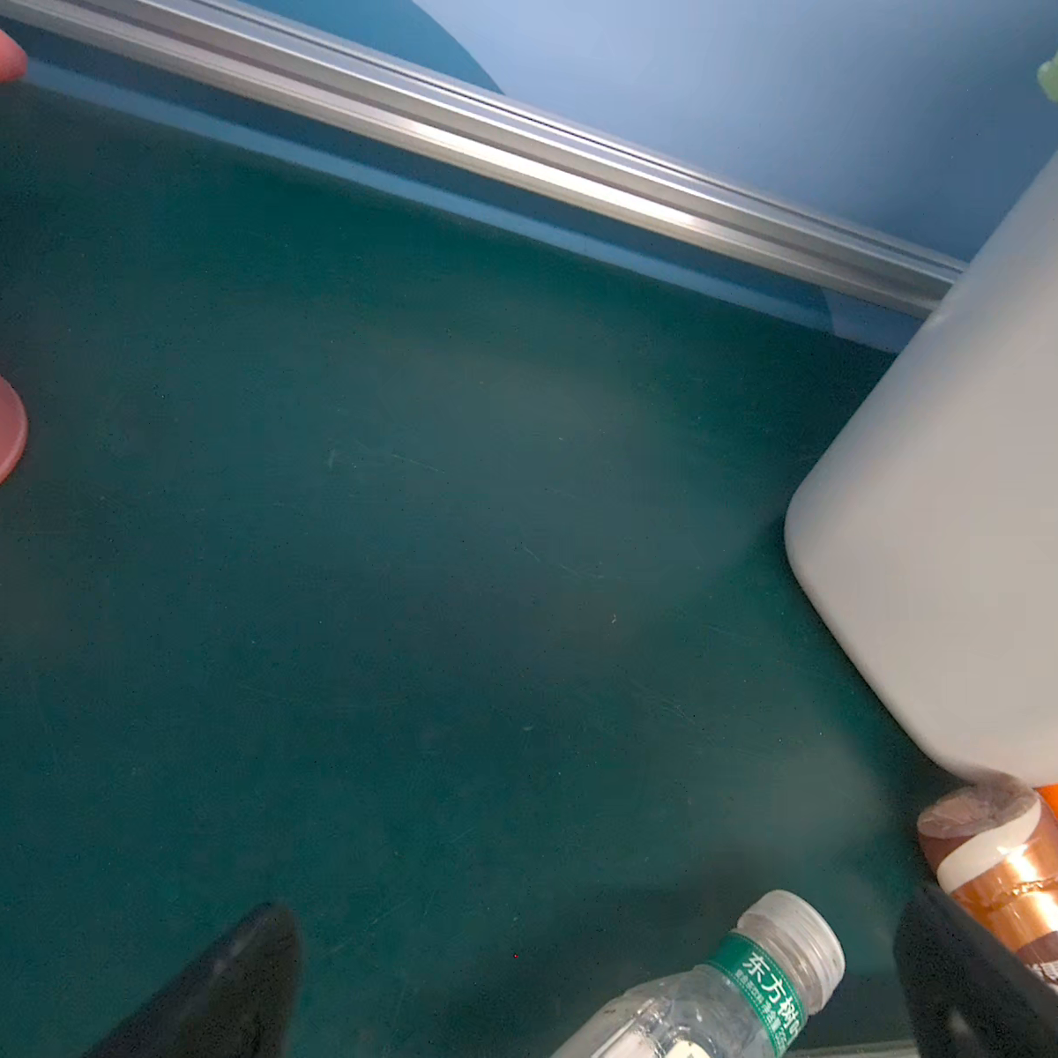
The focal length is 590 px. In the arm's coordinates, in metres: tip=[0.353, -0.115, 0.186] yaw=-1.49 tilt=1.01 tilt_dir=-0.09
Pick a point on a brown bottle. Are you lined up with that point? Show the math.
Brown bottle: at (1024, 893)
Where the gripper would land if lowered vertically: (473, 918)
Gap right in the image: about 0.227 m
Gap up in the image: about 0.007 m
Image right, in the arm's axes = (cos(yaw), sin(yaw)) = (cos(-1.49), sin(-1.49)) = (0.081, -0.997)
Image up, in the arm's axes = (-sin(yaw), cos(yaw)) = (0.997, 0.081)
Move = gap right * image right + gap up * image up = 0.227 * (0.081, -0.997) + 0.007 * (0.997, 0.081) = (0.025, -0.226) m
New position = tip + move = (0.353, -0.115) + (0.025, -0.226) = (0.378, -0.341) m
Length of the move = sqrt(0.025^2 + (-0.226)^2) = 0.227 m
Lined up (within 0.02 m)? 0.227 >= 0.02, so no
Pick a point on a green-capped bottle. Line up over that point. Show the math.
Green-capped bottle: at (751, 984)
Where the gripper would land if lowered vertically: (473, 918)
Gap right in the image: about 0.100 m
Gap up in the image: about -0.020 m
Image right, in the arm's axes = (cos(yaw), sin(yaw)) = (cos(-1.49), sin(-1.49)) = (0.081, -0.997)
Image up, in the arm's axes = (-sin(yaw), cos(yaw)) = (0.997, 0.081)
Move = gap right * image right + gap up * image up = 0.100 * (0.081, -0.997) + (-0.020) * (0.997, 0.081) = (-0.012, -0.101) m
New position = tip + move = (0.353, -0.115) + (-0.012, -0.101) = (0.341, -0.216) m
Length of the move = sqrt((-0.012)^2 + (-0.101)^2) = 0.102 m
Lined up already (within 0.02 m)? 0.102 >= 0.02, so no
